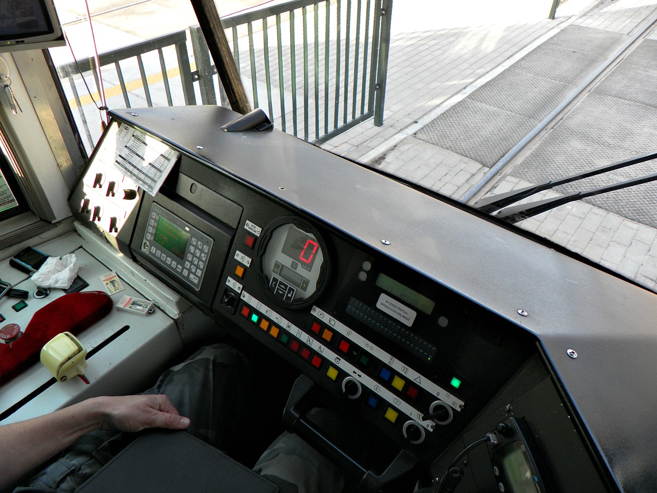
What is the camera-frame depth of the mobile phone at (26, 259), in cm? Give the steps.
Edges: (9, 263), (49, 256)
Physical size parallel to the image plane ≈ 8.9 cm
Apparent size = √((49 − 9)² + (263 − 256)²) = 41 px
Focal length ≈ 490 px
Distance = focal length × physical size ÷ apparent size = 490 × 8.9 ÷ 41 = 106.4 cm
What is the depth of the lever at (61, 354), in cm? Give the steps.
Edges: (65, 331), (65, 381)
Physical size parallel to the image plane ≈ 8.7 cm
Apparent size = 381 − 331 = 50 px
Distance = focal length × physical size ÷ apparent size = 490 × 8.7 ÷ 50 = 85.3 cm
